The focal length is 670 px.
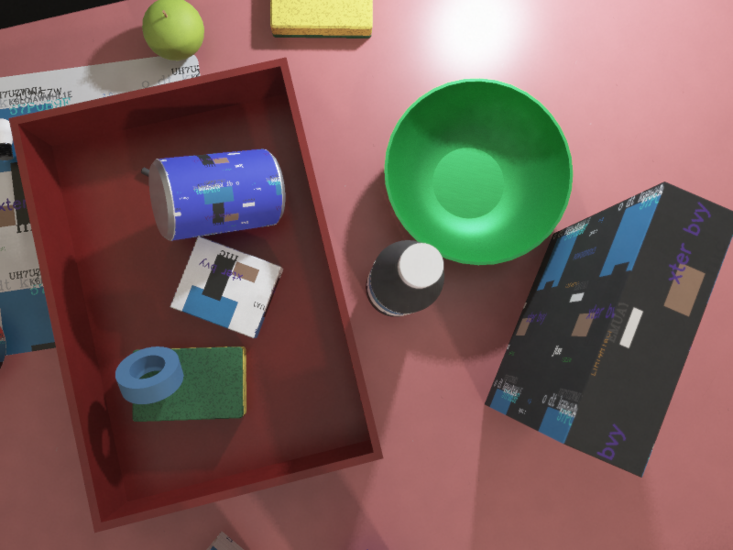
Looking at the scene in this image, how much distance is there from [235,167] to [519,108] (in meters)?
0.287

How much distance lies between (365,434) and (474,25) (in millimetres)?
444

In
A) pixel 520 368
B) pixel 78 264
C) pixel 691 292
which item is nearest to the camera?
pixel 691 292

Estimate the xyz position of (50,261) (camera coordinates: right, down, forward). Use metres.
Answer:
(-0.288, -0.012, 0.610)

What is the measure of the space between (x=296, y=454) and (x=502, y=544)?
226mm

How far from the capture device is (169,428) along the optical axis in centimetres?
66.2

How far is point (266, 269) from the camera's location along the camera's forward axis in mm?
651

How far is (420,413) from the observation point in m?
0.677

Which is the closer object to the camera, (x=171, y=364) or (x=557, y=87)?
(x=171, y=364)

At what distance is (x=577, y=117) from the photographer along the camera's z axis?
710mm

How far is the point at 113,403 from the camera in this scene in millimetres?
662

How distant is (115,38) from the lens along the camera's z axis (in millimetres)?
699

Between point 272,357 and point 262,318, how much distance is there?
4.3 centimetres

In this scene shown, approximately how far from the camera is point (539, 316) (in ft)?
2.027

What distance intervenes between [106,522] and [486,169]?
494 mm

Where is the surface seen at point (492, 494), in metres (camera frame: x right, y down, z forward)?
(0.127, 0.221, 0.673)

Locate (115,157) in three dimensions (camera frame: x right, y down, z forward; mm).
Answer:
(-257, -121, 684)

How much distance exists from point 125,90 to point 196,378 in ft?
1.009

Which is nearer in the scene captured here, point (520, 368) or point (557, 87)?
point (520, 368)

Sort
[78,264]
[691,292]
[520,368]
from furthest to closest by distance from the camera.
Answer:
[78,264] > [520,368] > [691,292]

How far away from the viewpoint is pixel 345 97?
70.2 centimetres

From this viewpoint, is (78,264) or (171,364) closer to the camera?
(171,364)

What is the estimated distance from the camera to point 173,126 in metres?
0.689
